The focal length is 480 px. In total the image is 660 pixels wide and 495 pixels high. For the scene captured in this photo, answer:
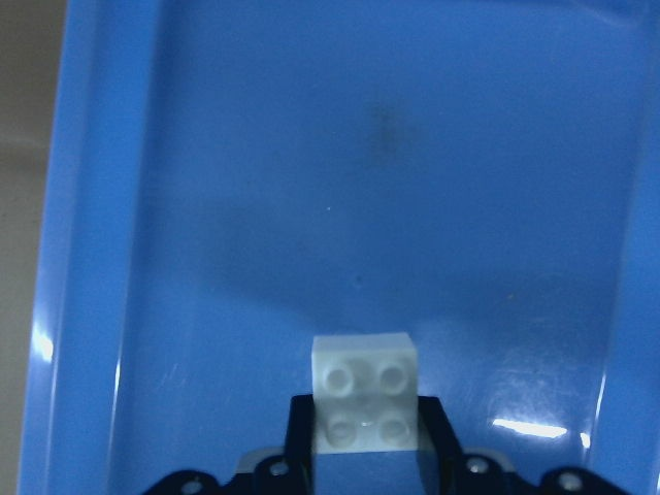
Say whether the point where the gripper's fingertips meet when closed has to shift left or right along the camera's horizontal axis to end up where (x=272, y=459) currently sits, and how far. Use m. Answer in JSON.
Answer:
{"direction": "left", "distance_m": 0.027}

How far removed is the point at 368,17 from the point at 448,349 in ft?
0.501

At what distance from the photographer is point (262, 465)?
4.40 inches

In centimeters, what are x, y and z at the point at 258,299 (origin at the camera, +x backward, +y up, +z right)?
(-22.4, -2.3, -3.5)

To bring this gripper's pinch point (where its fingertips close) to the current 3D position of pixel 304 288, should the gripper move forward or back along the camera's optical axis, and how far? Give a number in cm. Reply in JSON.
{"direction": "forward", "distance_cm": 6.1}

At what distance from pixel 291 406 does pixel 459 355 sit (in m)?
0.098

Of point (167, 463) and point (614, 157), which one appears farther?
point (167, 463)

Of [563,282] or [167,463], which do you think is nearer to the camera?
[563,282]

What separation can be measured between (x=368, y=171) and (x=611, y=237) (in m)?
0.108

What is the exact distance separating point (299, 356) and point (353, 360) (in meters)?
0.085

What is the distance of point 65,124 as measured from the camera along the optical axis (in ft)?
0.642

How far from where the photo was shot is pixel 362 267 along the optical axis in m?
0.217

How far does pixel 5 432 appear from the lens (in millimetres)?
244

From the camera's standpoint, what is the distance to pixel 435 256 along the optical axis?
213 millimetres

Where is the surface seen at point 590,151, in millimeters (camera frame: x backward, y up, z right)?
(-204, 42, 110)

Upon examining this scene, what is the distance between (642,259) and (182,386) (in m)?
0.212

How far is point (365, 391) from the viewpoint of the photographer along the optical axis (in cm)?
14.2

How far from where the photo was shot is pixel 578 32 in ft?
0.668

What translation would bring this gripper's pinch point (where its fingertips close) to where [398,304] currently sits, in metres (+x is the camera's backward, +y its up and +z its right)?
(-0.055, 0.033, 0.017)

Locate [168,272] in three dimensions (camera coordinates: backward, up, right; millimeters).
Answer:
(-228, -11, -78)

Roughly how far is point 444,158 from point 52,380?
194mm

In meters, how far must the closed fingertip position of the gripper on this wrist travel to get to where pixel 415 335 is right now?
0.063

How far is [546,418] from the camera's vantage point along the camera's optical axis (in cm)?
21.1

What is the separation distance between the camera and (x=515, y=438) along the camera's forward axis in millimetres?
213
